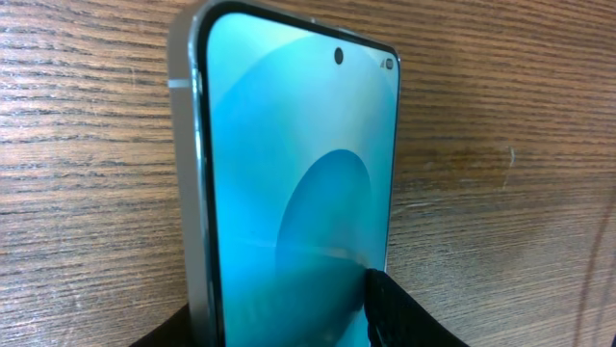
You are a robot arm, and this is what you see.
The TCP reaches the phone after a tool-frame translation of 0.4 centimeters left, 6.1 centimeters up and 0.7 centimeters back.
